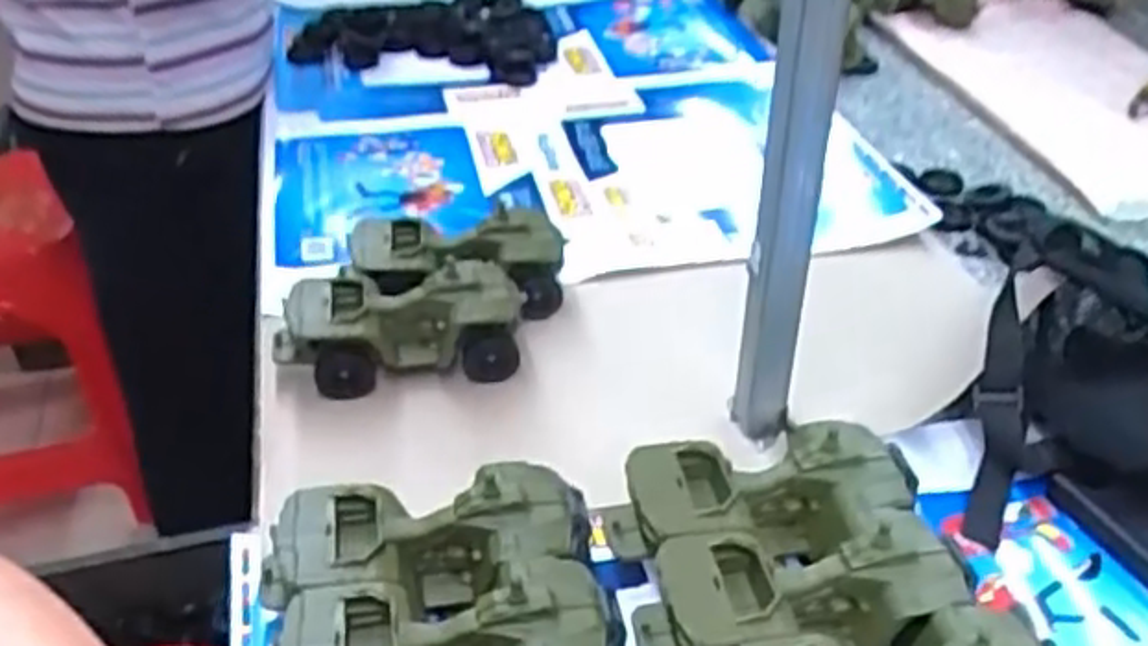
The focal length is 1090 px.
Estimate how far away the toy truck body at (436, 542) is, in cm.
67.0
